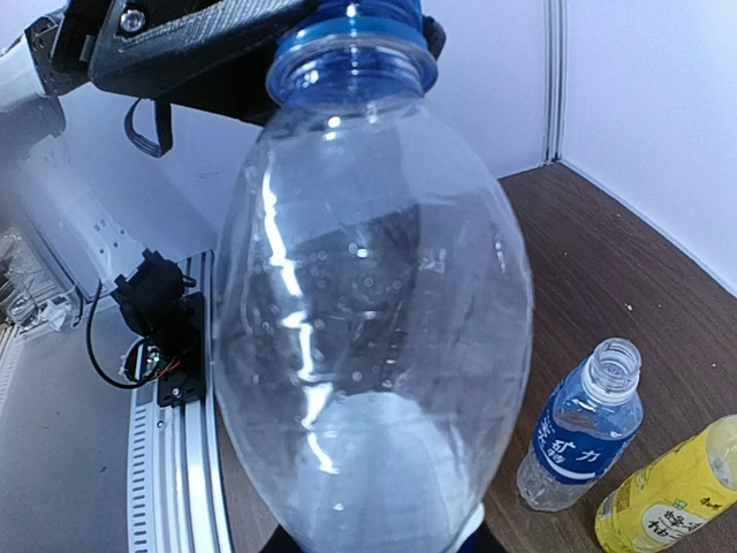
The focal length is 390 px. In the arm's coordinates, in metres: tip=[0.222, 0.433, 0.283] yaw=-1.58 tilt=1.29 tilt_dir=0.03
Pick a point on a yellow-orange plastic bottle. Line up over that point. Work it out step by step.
Yellow-orange plastic bottle: pixel (671, 494)
Where the gripper would land: (380, 483)
Gap right in the image ≈ 0.159 m
Gap up in the image ≈ 0.003 m
Image right, in the arm's axes = (cos(yaw), sin(yaw)) = (cos(-1.58), sin(-1.58)) = (-0.009, -1.000)
Image up, in the arm's axes = (-sin(yaw), cos(yaw)) = (1.000, -0.009)
Move = gap right * image right + gap up * image up = 0.159 * (-0.009, -1.000) + 0.003 * (1.000, -0.009) = (0.002, -0.159) m
Goal = tip + move = (0.222, 0.433) + (0.002, -0.159) = (0.224, 0.274) m
Length of the move = sqrt(0.002^2 + (-0.159)^2) = 0.159 m
Lined up before moving (within 0.02 m)? 0.159 >= 0.02, so no
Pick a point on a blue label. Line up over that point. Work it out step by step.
Blue label: pixel (577, 457)
Where the gripper would land: (380, 483)
Gap right in the image ≈ 0.099 m
Gap up in the image ≈ 0.042 m
Image right, in the arm's axes = (cos(yaw), sin(yaw)) = (cos(-1.58), sin(-1.58)) = (-0.009, -1.000)
Image up, in the arm's axes = (-sin(yaw), cos(yaw)) = (1.000, -0.009)
Move = gap right * image right + gap up * image up = 0.099 * (-0.009, -1.000) + 0.042 * (1.000, -0.009) = (0.041, -0.099) m
Goal = tip + move = (0.222, 0.433) + (0.041, -0.099) = (0.263, 0.334) m
Length of the move = sqrt(0.041^2 + (-0.099)^2) = 0.107 m
Lined up before moving (within 0.02 m)? 0.107 >= 0.02, so no
